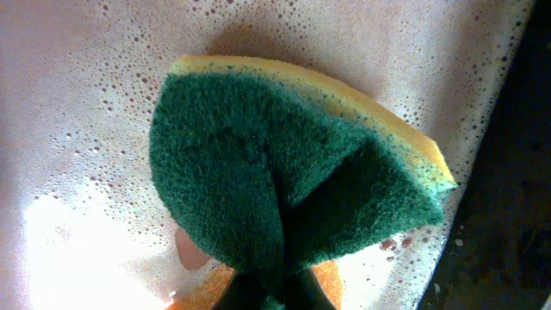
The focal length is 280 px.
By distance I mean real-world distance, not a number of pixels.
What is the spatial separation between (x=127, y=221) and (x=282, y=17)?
0.294ft

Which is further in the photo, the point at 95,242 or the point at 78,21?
the point at 95,242

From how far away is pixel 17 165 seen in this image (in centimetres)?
9.2

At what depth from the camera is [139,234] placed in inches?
4.15

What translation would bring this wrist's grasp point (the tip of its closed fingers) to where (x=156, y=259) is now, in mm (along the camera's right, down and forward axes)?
(-46, 7, 14)

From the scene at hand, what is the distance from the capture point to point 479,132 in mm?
99

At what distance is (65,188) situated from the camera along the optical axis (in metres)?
0.097

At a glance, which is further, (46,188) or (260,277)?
(46,188)

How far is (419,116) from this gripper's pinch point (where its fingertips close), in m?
0.069

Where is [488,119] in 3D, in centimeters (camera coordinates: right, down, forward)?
(7.5, -1.3, 9.8)

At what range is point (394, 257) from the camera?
0.384 feet

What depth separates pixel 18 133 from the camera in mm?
89

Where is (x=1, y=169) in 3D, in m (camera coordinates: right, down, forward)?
(-0.091, 0.004, 0.092)

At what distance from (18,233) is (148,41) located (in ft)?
0.278

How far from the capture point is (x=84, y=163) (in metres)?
0.094

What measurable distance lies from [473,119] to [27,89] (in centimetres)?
14.7

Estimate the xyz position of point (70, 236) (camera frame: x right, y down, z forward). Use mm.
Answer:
(-77, 30, 103)

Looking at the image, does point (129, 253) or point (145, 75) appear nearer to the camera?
point (145, 75)

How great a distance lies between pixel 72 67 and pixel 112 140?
0.024m

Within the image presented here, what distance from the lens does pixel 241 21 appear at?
3.30 inches

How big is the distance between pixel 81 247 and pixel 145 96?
0.065m

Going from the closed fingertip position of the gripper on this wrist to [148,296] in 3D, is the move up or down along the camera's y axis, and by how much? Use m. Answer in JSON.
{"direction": "down", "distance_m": 0.025}

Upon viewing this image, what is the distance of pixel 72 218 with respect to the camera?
0.101m

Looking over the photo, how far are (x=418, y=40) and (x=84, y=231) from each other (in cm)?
13.4

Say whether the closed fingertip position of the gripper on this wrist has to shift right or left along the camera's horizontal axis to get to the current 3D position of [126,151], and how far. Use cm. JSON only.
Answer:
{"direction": "left", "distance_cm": 5.0}
